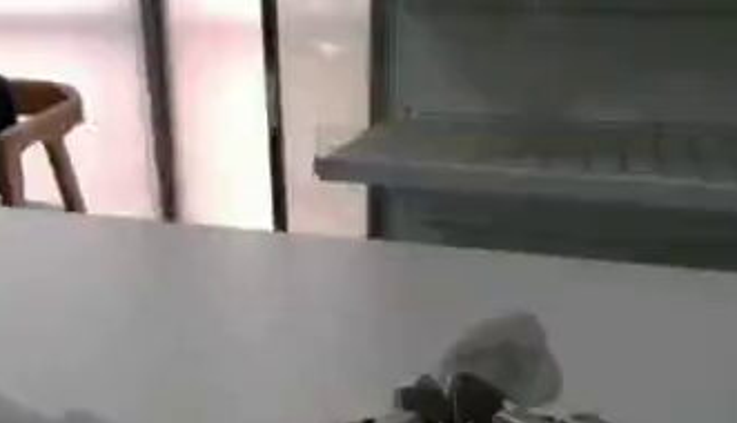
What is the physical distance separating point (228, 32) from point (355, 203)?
53.0 centimetres

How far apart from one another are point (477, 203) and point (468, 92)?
0.22 m

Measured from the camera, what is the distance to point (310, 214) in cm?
190.7

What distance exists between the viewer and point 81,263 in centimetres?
58.3

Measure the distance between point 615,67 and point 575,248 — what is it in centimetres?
35.4

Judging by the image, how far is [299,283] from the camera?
530 millimetres

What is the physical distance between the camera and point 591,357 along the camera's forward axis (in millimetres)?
409

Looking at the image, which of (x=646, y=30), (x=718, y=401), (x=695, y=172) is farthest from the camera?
(x=646, y=30)

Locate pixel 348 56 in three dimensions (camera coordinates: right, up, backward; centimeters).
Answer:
(-4.2, 36.1, -175.9)

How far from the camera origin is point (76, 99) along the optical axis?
1.80m

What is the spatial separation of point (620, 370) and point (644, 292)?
12.1cm

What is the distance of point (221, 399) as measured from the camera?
37.9 cm

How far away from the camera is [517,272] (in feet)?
1.76

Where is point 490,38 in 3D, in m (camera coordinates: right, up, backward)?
(0.239, 0.332, -1.426)

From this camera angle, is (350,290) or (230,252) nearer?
(350,290)

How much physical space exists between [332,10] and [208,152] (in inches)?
20.71

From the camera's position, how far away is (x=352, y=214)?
1847mm

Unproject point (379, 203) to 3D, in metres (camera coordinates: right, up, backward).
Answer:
(0.027, 0.015, -1.558)

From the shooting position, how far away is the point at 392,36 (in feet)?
4.89

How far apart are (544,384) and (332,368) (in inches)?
4.70

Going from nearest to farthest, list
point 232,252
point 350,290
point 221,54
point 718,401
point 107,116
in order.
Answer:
point 718,401 < point 350,290 < point 232,252 < point 221,54 < point 107,116

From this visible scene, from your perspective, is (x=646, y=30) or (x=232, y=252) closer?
(x=232, y=252)

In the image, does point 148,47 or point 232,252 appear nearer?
point 232,252
